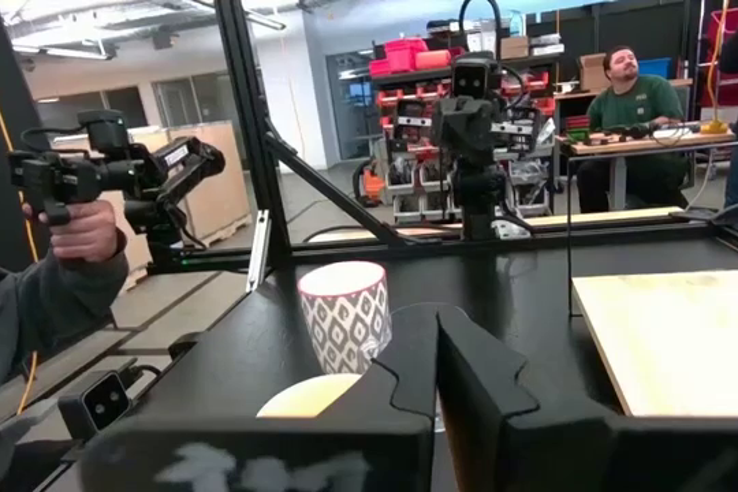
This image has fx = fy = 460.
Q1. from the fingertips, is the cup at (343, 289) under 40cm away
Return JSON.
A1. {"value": true}

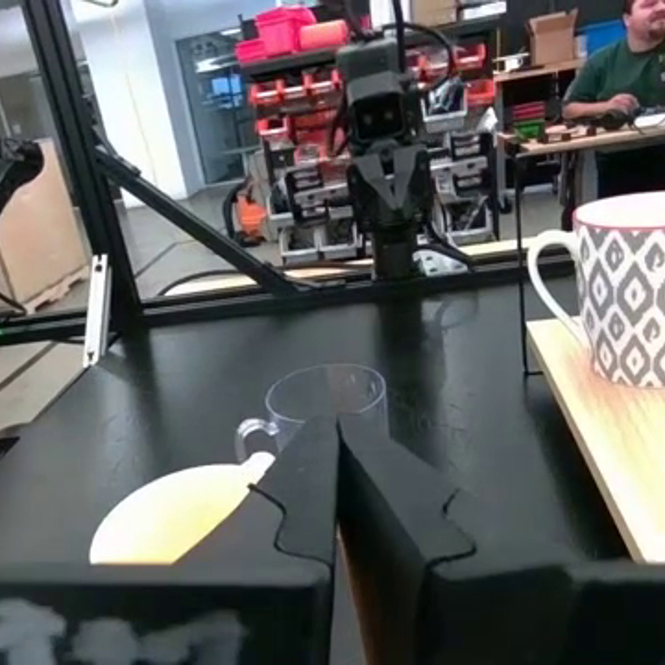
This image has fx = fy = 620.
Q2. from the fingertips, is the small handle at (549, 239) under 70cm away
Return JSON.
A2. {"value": true}

